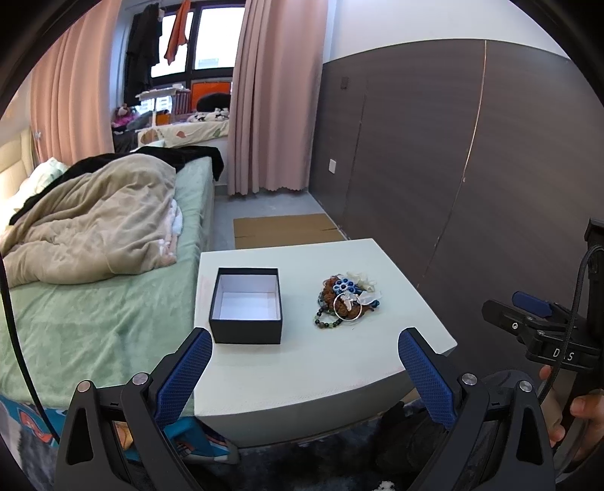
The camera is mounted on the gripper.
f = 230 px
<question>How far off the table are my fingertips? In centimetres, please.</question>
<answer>around 20.2 centimetres</answer>
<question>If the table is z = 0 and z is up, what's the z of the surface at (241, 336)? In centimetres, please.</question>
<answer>around 2.3 centimetres</answer>
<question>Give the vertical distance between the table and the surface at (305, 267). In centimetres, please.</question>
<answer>around 0.0 centimetres</answer>
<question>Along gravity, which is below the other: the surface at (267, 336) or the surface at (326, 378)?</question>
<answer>the surface at (326, 378)</answer>
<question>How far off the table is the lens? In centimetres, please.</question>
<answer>around 30.9 centimetres</answer>
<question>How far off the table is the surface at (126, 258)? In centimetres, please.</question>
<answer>around 5.2 centimetres</answer>
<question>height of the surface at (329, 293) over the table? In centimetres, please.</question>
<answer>around 1.8 centimetres</answer>
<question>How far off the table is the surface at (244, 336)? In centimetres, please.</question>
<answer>around 2.2 centimetres</answer>
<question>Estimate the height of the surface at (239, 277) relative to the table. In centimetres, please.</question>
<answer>around 3.9 centimetres</answer>
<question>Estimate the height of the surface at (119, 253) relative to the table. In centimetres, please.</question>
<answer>around 6.5 centimetres</answer>
